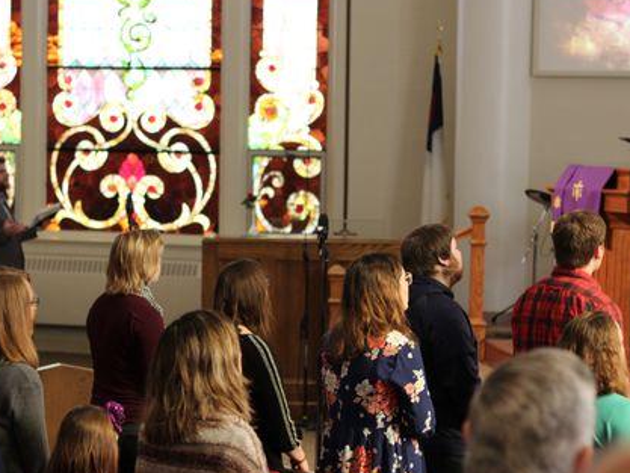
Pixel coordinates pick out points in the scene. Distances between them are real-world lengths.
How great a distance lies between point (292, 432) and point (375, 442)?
236mm

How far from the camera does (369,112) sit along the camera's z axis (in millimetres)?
11420

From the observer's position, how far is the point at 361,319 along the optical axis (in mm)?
4242

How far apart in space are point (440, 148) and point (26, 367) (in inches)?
296

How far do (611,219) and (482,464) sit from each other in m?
6.32

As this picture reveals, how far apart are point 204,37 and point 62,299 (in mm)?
2324

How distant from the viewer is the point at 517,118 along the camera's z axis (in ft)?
35.6

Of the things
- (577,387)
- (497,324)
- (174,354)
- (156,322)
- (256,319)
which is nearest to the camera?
(577,387)

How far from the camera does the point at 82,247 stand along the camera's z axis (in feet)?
39.1

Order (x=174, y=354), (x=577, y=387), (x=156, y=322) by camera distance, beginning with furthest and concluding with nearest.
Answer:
(x=156, y=322)
(x=174, y=354)
(x=577, y=387)

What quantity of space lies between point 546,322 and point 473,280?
4872mm

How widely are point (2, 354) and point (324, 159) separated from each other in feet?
25.4

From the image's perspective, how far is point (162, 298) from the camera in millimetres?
11679

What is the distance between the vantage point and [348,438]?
433cm

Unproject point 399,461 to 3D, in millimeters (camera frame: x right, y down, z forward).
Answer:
(238, 634, 4333)

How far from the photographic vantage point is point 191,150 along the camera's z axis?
1195 cm

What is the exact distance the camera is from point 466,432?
88.6 inches

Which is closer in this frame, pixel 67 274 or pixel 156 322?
pixel 156 322

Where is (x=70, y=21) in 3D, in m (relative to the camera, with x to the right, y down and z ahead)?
(-1.93, -1.69, 12.09)

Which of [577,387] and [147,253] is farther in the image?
[147,253]

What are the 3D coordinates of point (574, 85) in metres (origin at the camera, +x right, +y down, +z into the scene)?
(1.82, -1.06, 10.84)

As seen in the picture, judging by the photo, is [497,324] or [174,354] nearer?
[174,354]

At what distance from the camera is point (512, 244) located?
10876 mm
